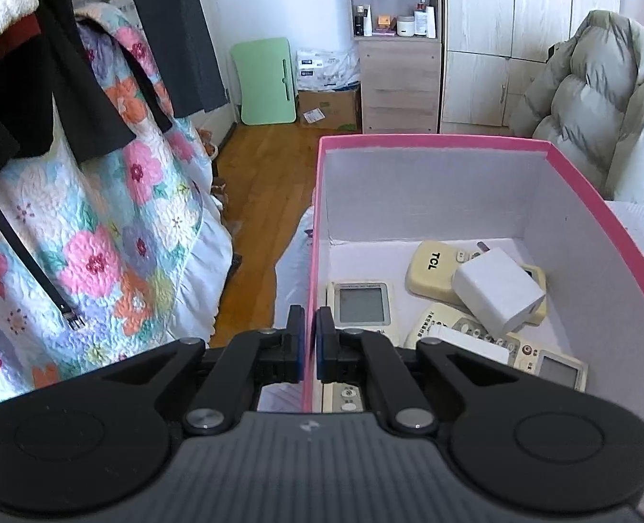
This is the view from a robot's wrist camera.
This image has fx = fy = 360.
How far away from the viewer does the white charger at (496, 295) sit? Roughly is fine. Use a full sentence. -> The distance from the camera to the white charger at (496, 295) is 0.23 meters.
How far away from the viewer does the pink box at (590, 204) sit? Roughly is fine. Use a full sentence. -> The distance from the camera to the pink box at (590, 204) is 0.21 meters.
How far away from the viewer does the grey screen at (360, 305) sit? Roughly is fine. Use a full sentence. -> The distance from the camera to the grey screen at (360, 305) is 0.27 meters.
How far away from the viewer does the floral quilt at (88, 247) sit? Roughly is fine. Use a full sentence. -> The distance from the camera to the floral quilt at (88, 247) is 0.60 meters.
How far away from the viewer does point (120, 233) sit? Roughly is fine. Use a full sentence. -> The distance from the camera to point (120, 233) is 0.79 meters.
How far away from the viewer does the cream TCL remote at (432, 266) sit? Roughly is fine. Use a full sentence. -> The distance from the camera to the cream TCL remote at (432, 266) is 0.29 meters.
